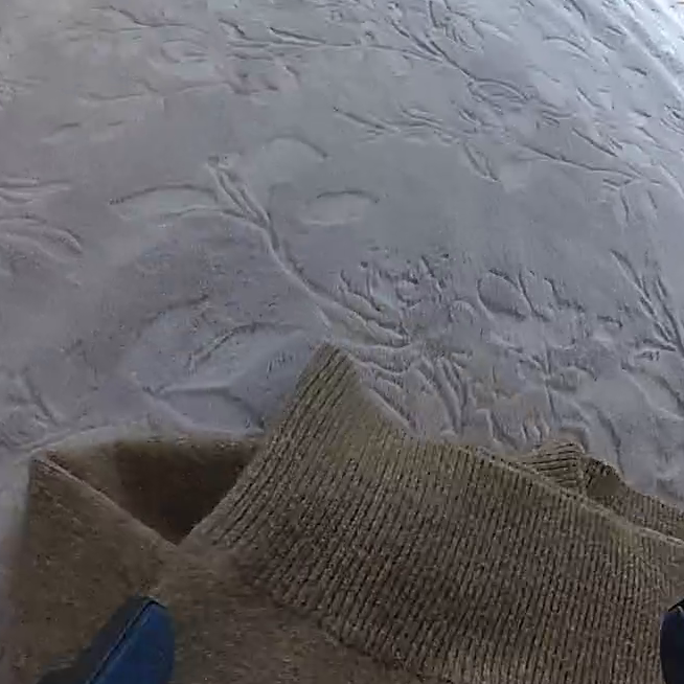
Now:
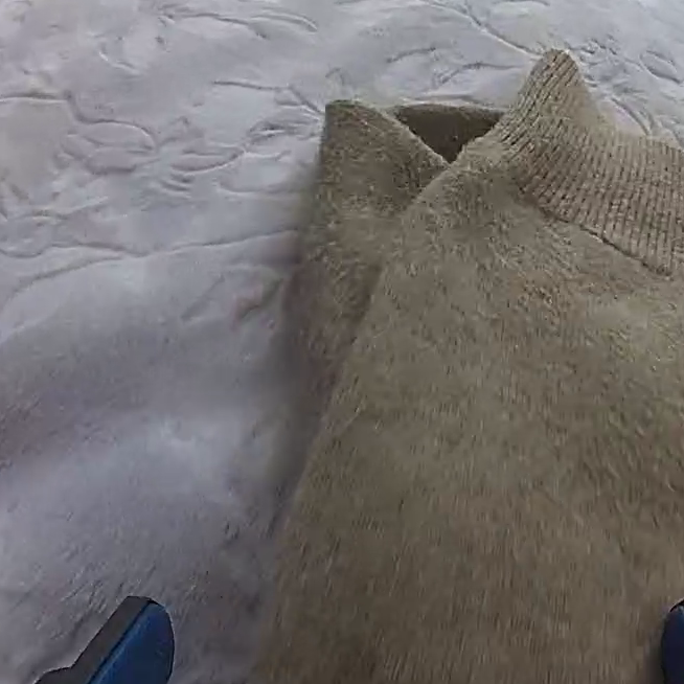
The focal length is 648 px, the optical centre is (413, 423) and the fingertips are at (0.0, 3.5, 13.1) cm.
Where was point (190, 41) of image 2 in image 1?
out of view
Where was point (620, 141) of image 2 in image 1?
[406, 462]
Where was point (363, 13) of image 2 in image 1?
[142, 219]
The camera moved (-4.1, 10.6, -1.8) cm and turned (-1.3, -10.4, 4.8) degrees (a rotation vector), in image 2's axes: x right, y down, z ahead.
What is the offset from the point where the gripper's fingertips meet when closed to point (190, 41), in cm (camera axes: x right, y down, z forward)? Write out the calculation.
Same point in image 1: out of view, so can't triangulate
Depth ≈ 20.2 cm
Right of the camera ≈ -8.4 cm
Down from the camera ≈ -14.4 cm
Offset = (right, down, depth) - fingertips = (-8.4, -14.4, 20.2) - (0.0, 3.5, 13.1) = (-8.4, -17.9, 7.1) cm
Would the fingertips close on that exact spot? no
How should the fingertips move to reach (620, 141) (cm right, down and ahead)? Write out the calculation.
Same point in image 1: (406, 462)
Lens distortion: too large to triangulate
Depth ≈ 18.5 cm
Right of the camera ≈ 6.6 cm
Down from the camera ≈ -9.0 cm
Offset = (right, down, depth) - fingertips = (6.6, -9.0, 18.5) - (0.0, 3.5, 13.1) = (6.6, -12.5, 5.4) cm
Would the fingertips close on that exact spot? no
